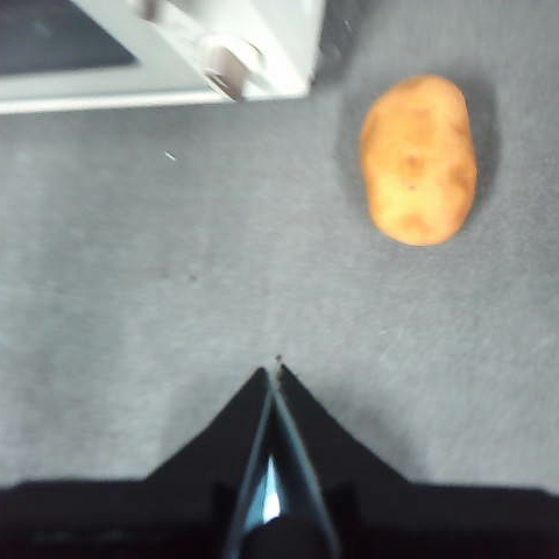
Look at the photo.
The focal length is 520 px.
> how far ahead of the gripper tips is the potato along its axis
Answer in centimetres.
About 16.2 centimetres
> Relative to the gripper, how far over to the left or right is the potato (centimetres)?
Right 7.5 centimetres
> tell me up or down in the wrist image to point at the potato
Up
